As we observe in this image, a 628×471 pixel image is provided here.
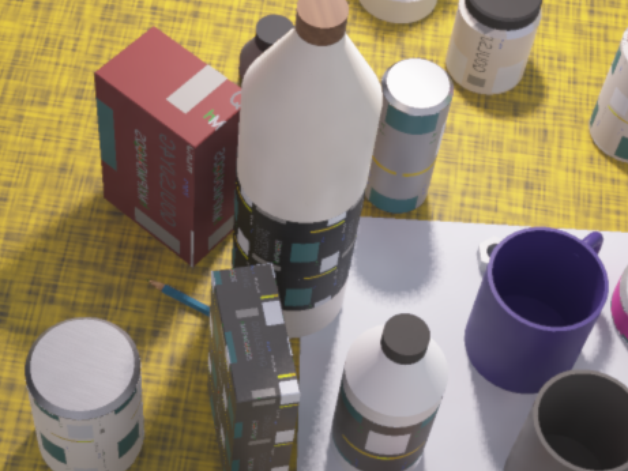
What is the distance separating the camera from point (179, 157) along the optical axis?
3.101 feet

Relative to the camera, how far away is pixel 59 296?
40.41 inches

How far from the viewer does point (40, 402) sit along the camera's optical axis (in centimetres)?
86.1

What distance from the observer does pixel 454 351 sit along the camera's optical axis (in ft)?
3.37

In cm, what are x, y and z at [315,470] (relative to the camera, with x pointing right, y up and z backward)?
(0.1, -16.5, -96.5)

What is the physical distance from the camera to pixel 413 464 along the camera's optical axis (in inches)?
37.76

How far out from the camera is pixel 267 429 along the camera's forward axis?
0.85 m

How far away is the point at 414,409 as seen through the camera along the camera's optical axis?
0.87m

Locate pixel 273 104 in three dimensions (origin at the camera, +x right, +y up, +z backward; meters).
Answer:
(-0.025, 0.079, -0.822)

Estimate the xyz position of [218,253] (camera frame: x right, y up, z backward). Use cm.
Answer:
(-7.4, -1.4, -105.9)

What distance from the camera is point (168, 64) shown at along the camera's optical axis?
0.96m

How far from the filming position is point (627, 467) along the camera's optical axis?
34.52 inches
